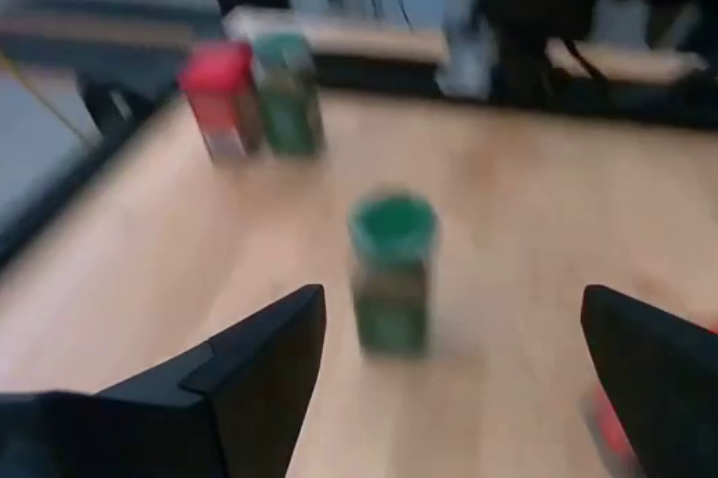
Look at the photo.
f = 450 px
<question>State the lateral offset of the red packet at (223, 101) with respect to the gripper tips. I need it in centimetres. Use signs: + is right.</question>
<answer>-16.6</answer>
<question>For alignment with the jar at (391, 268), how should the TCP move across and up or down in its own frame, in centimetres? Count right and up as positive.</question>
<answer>[-2.1, -3.5]</answer>
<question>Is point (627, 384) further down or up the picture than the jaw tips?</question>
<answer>down</answer>
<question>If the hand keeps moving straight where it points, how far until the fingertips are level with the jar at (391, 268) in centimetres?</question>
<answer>10.3</answer>
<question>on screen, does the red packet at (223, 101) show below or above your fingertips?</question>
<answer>above</answer>
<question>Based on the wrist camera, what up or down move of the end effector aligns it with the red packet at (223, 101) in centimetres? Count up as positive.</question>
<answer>3.1</answer>
